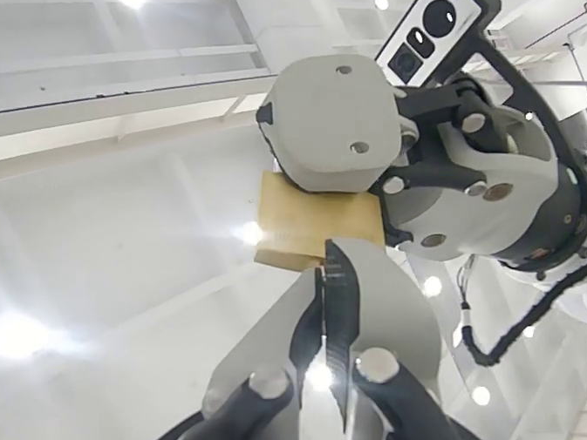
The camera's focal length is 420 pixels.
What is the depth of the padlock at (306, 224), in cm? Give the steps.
Actual size ≈ 4.4 cm
Opposite edges: (258, 218), (384, 236)
Size in pixels = sqrt((384 - 258)^2 + (236 - 218)^2) = 127 px
Depth = focal length * actual size / size in pixels = 420 * 4.4 / 127 = 14.6 cm
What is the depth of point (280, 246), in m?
0.14
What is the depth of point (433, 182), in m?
0.15
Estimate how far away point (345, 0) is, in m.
4.30
